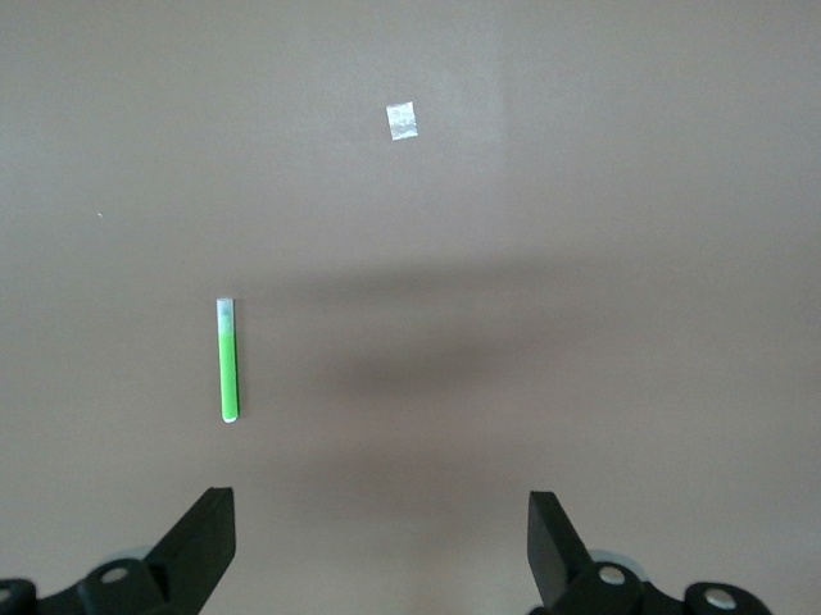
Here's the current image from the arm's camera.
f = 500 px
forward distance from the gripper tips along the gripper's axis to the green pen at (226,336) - 13.4 in
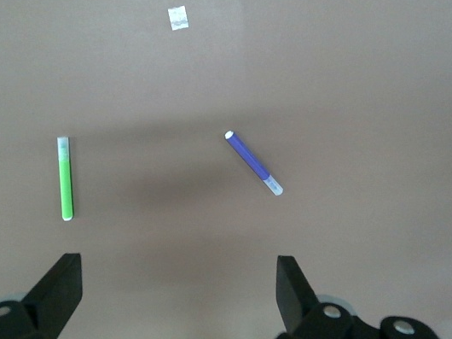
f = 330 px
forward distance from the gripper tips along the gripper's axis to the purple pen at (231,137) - 13.6 in
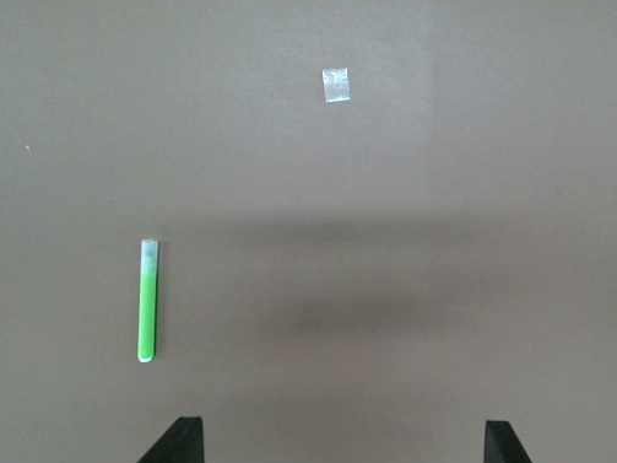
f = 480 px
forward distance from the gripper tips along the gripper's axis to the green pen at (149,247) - 12.7 in
